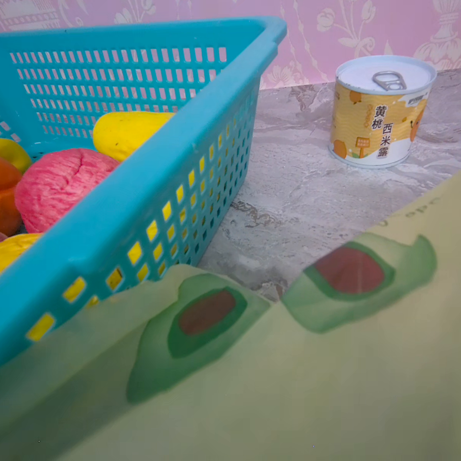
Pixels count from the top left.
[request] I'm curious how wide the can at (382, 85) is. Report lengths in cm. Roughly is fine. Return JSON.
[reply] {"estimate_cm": 7}
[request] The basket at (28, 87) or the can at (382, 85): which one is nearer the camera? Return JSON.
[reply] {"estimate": "can"}
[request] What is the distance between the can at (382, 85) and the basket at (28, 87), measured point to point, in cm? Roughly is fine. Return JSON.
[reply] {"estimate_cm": 36}
